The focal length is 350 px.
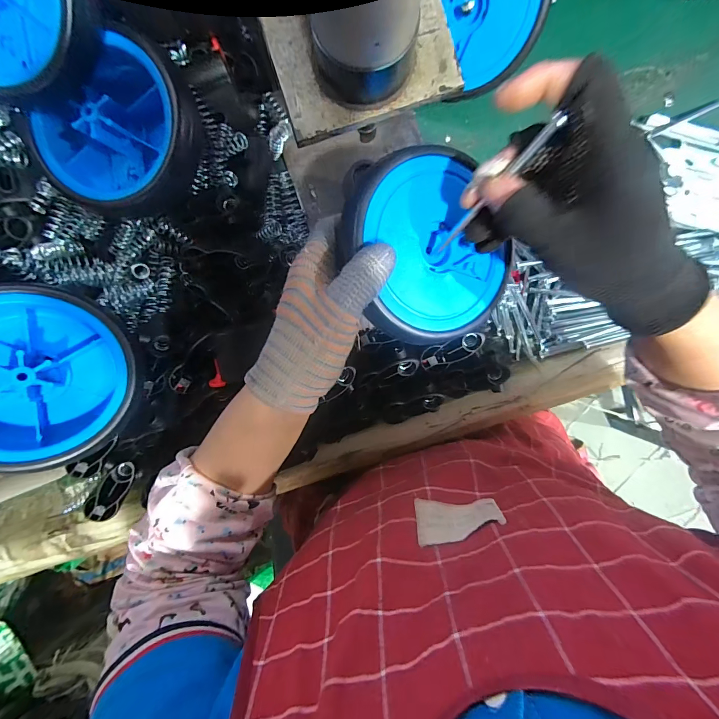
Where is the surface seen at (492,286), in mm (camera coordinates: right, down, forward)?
(100, -55, 265)

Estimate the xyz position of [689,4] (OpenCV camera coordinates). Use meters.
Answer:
(0.339, -0.364, 0.360)

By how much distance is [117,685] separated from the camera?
0.217 meters

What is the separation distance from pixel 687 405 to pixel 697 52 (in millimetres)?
408

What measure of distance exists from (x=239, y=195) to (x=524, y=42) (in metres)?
0.290

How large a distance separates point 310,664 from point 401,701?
61 mm

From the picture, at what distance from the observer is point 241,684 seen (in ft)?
0.643

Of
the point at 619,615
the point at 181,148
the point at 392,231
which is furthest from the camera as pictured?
the point at 181,148

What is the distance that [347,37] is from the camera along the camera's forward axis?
0.146 meters

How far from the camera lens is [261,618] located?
237 mm

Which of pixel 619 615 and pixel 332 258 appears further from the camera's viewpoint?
pixel 332 258

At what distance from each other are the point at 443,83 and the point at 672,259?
0.151 metres

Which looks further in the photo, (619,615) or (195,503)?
(195,503)

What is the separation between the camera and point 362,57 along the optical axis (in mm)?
149

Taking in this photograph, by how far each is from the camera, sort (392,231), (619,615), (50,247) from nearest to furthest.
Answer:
(619,615) → (392,231) → (50,247)

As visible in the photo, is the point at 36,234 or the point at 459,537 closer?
the point at 459,537

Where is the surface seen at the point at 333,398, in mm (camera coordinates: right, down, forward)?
(-25, 37, 334)

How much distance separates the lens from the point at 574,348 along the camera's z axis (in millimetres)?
363

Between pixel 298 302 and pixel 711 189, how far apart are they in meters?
0.440

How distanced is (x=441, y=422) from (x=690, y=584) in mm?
204

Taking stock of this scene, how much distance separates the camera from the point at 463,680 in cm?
15.5

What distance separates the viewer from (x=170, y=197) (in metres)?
0.300

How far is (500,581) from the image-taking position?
19.9 cm
